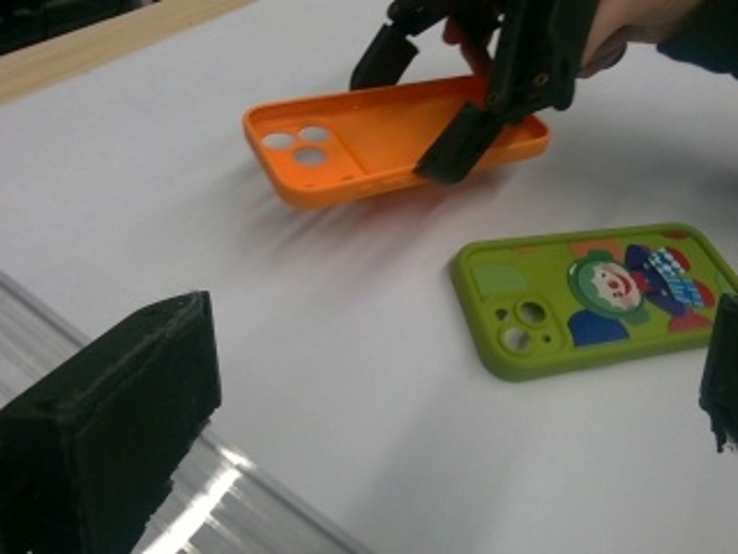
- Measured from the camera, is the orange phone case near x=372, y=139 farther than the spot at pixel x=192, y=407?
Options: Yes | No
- Yes
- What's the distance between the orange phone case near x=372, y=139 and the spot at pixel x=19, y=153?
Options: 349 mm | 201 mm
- 201 mm
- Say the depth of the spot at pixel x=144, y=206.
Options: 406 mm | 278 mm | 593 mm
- 278 mm
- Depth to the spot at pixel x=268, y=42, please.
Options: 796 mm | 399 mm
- 399 mm
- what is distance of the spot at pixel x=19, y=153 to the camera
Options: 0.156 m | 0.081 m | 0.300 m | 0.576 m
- 0.300 m
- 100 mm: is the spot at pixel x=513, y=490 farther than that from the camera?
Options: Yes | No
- Yes
